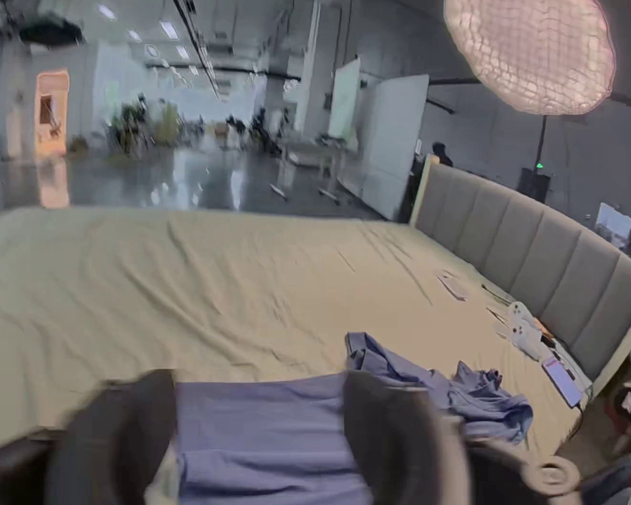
Query: Along the viewing direction, how far away is pixel x=268, y=300 (m)? No need to be exact. Digits only.
Result: 0.6
Query: How far away does pixel x=207, y=182 sit from the point where this was shot (m)? No need to be exact. Digits only.
Result: 3.5
Query: Say how far pixel x=360, y=172 is from pixel x=268, y=300. Use m. No need to be exact. Digits only.
Result: 3.8
Query: what depth is pixel x=207, y=36 at
Use m. No need to be exact. Digits only.
Result: 5.8
